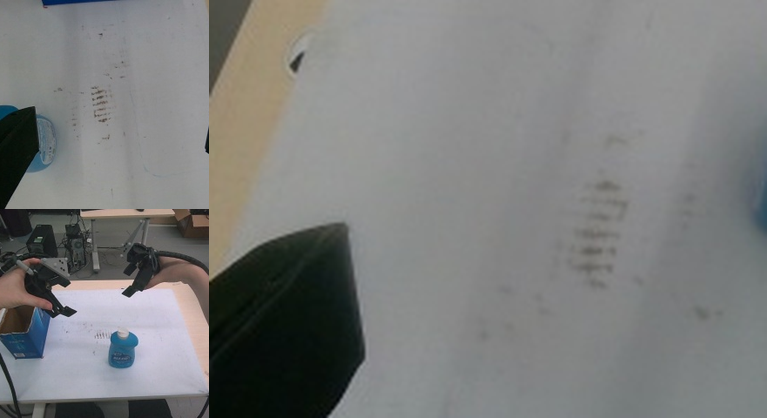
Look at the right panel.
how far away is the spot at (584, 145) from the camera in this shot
It's roughly 16.2 in from the lens.

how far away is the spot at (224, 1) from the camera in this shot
It's roughly 61.8 in from the lens.

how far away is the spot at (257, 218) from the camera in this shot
It's roughly 18.7 in from the lens.

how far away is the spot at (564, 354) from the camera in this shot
It's roughly 14.5 in from the lens.

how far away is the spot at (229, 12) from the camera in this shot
It's roughly 61.1 in from the lens.

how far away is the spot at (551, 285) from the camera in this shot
It's roughly 15.2 in from the lens.

